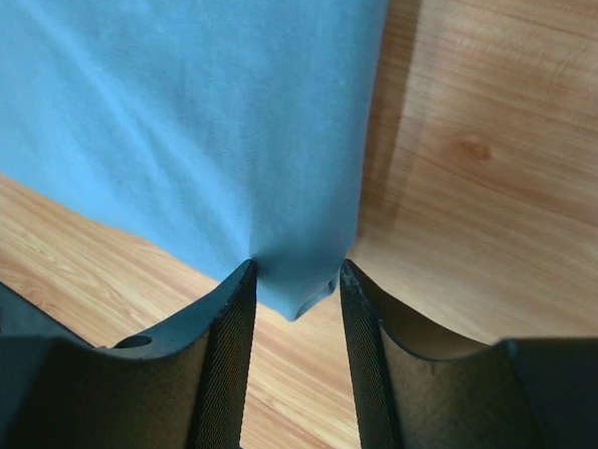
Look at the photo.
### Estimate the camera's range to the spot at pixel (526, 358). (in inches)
1.3

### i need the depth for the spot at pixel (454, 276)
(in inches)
5.5

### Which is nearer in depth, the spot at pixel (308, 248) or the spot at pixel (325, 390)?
spot at pixel (308, 248)

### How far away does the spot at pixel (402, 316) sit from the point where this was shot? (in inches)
3.6

